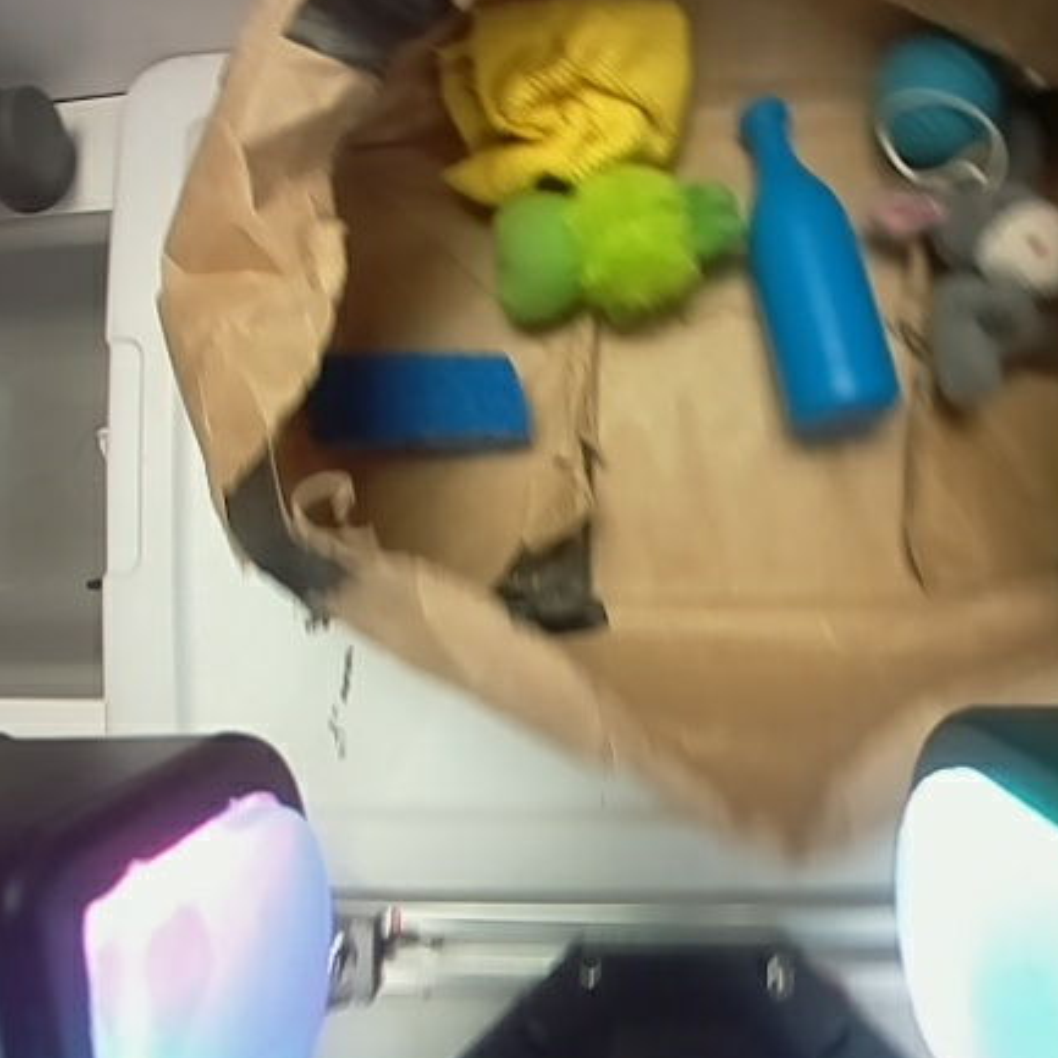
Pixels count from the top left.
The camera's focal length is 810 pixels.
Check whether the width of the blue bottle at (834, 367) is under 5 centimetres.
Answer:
yes
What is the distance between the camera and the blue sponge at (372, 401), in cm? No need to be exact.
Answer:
25
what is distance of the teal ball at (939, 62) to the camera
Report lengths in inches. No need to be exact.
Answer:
9
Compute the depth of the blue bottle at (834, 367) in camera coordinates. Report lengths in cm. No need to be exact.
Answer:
23
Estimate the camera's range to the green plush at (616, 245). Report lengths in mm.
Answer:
231
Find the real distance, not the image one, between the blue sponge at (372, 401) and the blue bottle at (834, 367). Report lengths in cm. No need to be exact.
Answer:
14
